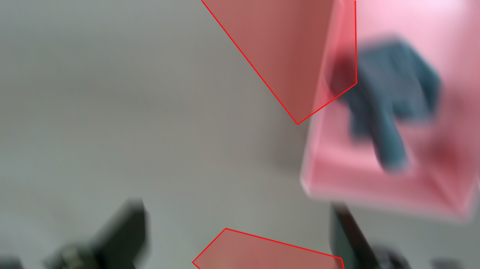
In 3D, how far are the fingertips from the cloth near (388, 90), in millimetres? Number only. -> 338
